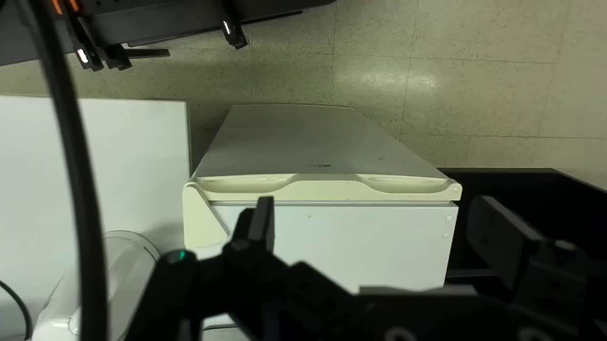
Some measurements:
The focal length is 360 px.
- In terms of depth, which comes first from the camera: the spot at pixel column 223, row 144 or the spot at pixel column 386, row 166?
- The spot at pixel column 386, row 166.
- Using depth, how far is the spot at pixel column 298, row 112 from the kettle @ column 128, row 269? No need to be exact.
- 74 centimeters.
- Which one is more in the foreground, the kettle @ column 128, row 269 or the spot at pixel column 298, row 112?
- The kettle @ column 128, row 269.
